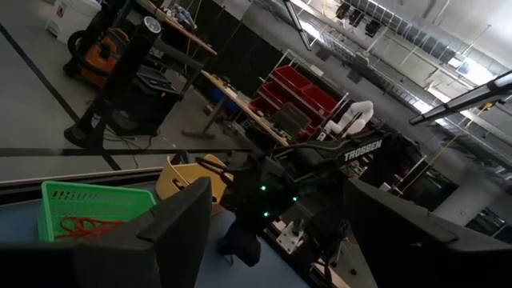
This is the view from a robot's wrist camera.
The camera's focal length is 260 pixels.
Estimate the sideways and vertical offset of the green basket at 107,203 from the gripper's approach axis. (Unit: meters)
0.242 meters left, 0.163 meters down
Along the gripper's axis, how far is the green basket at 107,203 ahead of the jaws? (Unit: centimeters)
About 24.5 centimeters
